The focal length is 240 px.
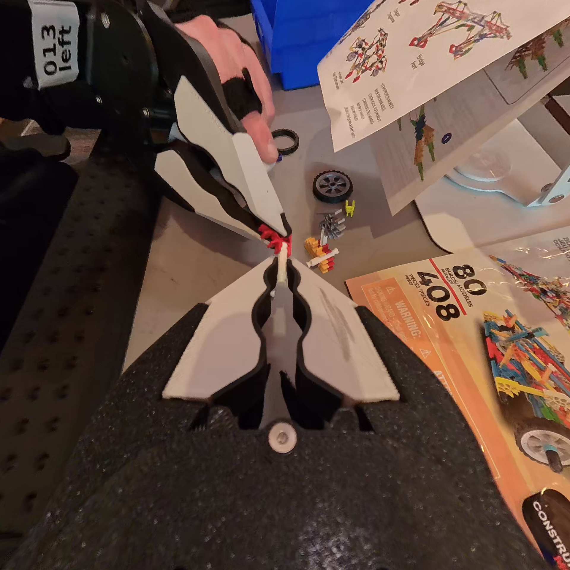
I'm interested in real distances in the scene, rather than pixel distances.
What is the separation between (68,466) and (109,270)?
15.3cm

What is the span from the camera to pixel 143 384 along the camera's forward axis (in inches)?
2.59

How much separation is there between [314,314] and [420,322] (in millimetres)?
146

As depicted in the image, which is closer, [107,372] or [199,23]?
[199,23]

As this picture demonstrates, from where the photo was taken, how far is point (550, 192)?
0.726ft

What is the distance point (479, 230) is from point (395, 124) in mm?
134

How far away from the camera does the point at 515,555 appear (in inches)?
1.56

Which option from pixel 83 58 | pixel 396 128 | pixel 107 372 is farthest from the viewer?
pixel 396 128

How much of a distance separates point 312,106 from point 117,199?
295mm

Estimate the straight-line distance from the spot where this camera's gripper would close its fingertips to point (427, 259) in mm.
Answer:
163

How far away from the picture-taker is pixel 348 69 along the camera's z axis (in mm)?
176

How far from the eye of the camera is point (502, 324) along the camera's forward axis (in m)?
0.198

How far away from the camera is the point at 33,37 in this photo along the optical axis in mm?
115

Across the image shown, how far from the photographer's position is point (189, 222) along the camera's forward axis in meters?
0.272

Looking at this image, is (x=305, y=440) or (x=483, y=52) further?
(x=483, y=52)

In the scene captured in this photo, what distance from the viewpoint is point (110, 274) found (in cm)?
22.5

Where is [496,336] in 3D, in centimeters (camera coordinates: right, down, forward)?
(17.1, 4.2, 19.3)

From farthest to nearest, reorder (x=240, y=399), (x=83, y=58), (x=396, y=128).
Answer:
1. (x=396, y=128)
2. (x=83, y=58)
3. (x=240, y=399)

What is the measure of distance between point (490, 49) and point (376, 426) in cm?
17.2

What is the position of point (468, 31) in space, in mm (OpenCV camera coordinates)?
(94, -130, 123)

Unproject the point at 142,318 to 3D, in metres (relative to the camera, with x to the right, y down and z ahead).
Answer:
(-0.134, 0.032, 0.225)

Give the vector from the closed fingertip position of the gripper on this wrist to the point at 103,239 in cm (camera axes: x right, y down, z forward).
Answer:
(-18.3, -3.1, 8.7)

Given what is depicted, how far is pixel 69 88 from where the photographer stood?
0.265m

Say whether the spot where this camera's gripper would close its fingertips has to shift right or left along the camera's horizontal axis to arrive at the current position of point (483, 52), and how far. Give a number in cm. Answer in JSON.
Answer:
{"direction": "right", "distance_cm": 9.4}

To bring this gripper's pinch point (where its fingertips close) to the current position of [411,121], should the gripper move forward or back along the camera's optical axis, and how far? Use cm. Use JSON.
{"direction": "forward", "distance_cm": 5.1}

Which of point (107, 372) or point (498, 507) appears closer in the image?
point (498, 507)

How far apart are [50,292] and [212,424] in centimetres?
25.5
